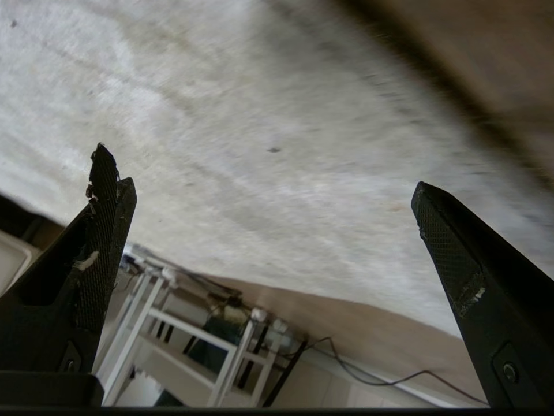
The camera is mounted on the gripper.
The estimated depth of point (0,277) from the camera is 139.5cm.
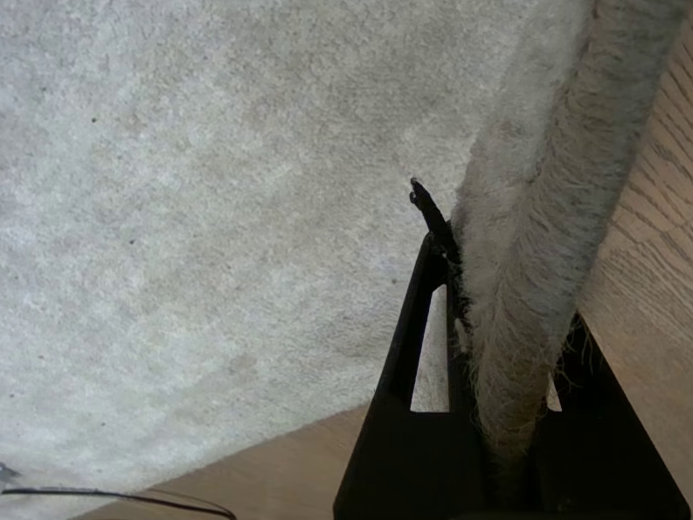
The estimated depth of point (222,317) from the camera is 44.3cm.
